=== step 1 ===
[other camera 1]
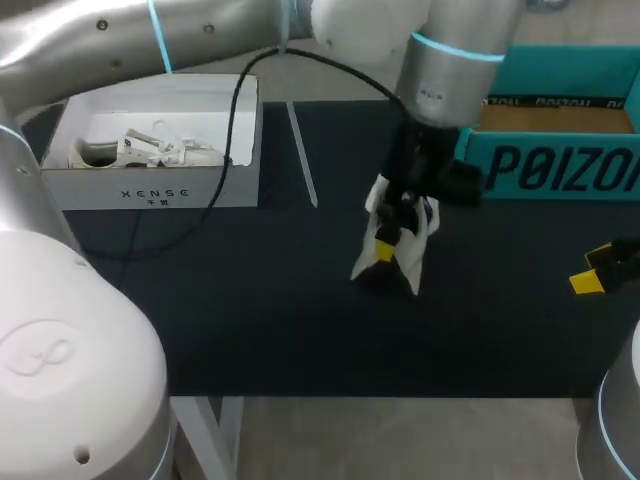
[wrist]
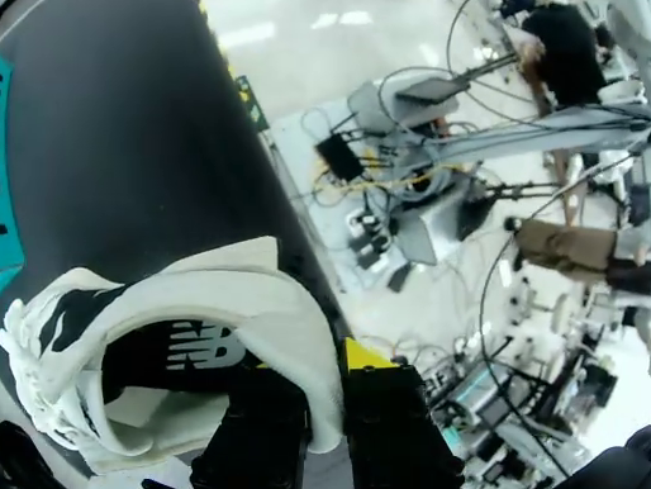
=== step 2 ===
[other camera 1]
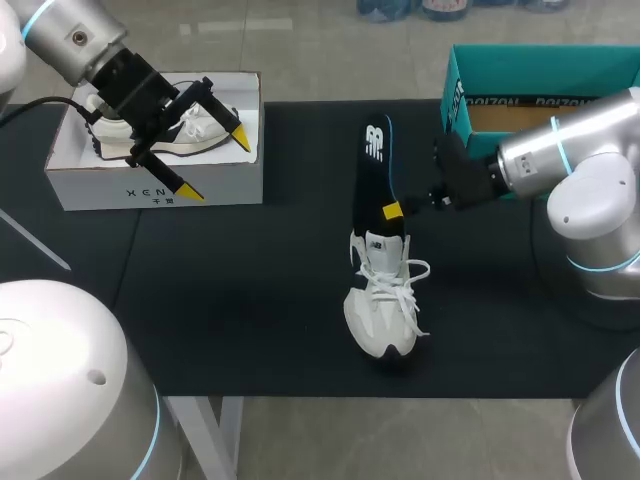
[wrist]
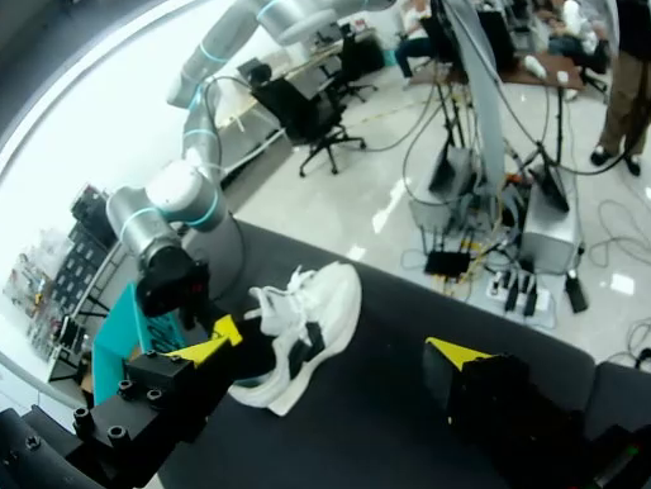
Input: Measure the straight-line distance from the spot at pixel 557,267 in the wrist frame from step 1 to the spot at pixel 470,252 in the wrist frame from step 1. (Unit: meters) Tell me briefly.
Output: Looks like 0.76 m.
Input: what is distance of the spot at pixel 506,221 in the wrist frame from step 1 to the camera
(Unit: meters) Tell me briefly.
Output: The spot at pixel 506,221 in the wrist frame from step 1 sits about 1.63 m away.
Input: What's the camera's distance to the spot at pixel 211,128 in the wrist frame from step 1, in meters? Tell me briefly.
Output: I'd say 0.29 m.
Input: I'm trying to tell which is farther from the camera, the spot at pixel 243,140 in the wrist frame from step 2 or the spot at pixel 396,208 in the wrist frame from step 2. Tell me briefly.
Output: The spot at pixel 243,140 in the wrist frame from step 2, it's more distant.
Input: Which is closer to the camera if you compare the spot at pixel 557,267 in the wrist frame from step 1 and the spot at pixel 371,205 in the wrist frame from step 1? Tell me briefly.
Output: The nearer one is the spot at pixel 371,205 in the wrist frame from step 1.
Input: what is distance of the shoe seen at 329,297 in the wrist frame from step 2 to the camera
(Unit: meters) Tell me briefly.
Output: Somewhere near 0.41 m.
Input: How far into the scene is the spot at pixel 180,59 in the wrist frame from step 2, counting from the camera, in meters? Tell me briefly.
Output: It's 2.29 m away.
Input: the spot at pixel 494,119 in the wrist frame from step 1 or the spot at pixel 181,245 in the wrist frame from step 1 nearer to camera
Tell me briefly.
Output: the spot at pixel 181,245 in the wrist frame from step 1
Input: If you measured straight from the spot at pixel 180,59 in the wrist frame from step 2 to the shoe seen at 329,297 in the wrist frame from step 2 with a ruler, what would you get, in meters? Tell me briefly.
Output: Roughly 3.43 m in a straight line.
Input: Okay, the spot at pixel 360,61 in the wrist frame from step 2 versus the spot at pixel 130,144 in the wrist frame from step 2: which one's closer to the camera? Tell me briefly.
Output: The spot at pixel 130,144 in the wrist frame from step 2.
